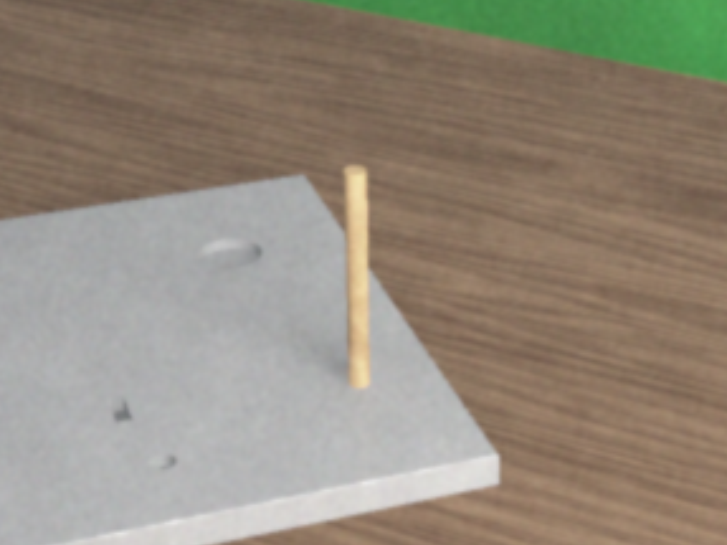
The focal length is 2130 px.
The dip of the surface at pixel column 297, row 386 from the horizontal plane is 0°.
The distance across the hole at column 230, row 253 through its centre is 0.020 meters.
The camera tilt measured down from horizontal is 28°.
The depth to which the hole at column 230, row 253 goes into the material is 0.004 meters.
